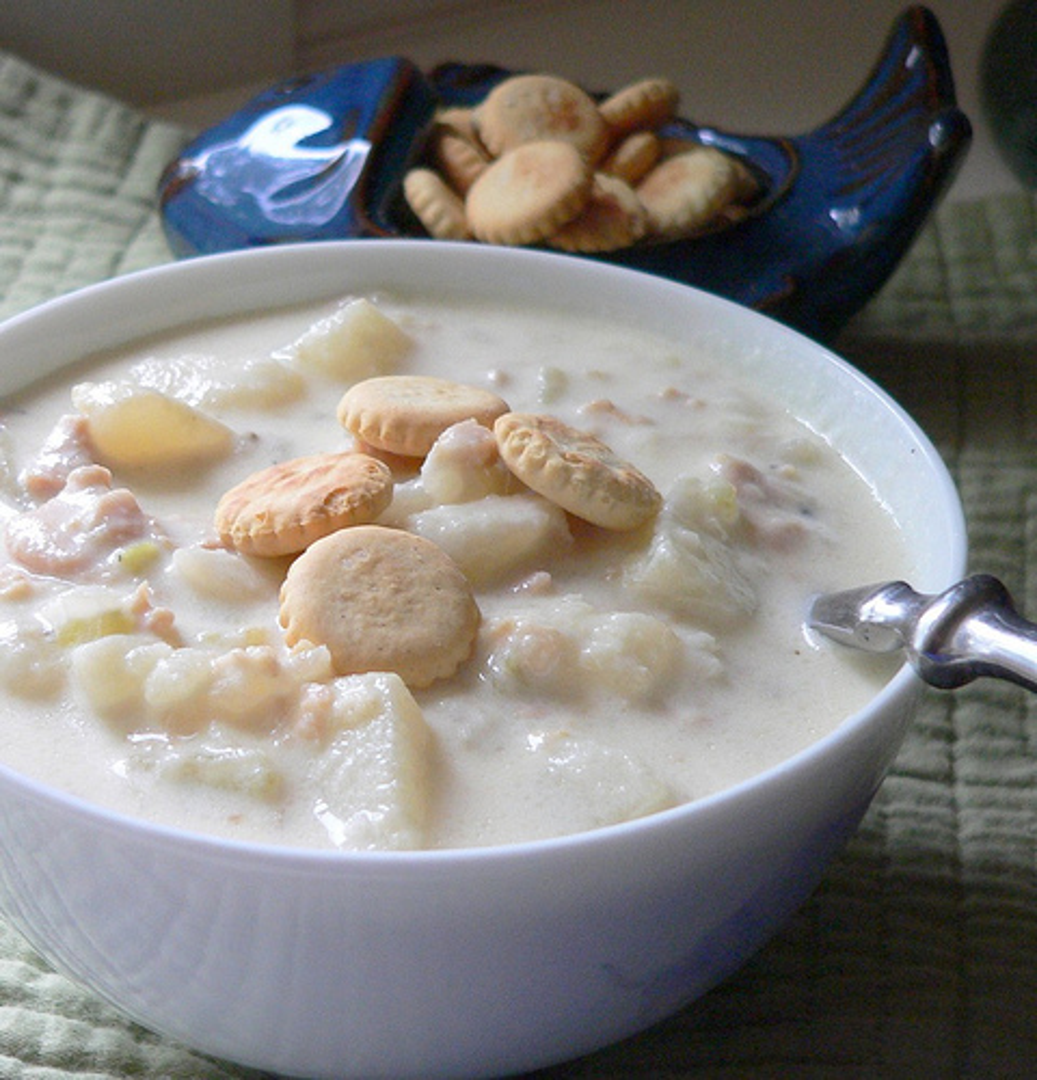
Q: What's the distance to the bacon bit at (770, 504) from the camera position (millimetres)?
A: about 328mm
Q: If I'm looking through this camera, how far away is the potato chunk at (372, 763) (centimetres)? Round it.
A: about 27cm
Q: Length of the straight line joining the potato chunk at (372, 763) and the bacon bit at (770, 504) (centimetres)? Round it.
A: about 8cm
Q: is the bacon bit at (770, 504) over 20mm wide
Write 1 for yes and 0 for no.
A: 0
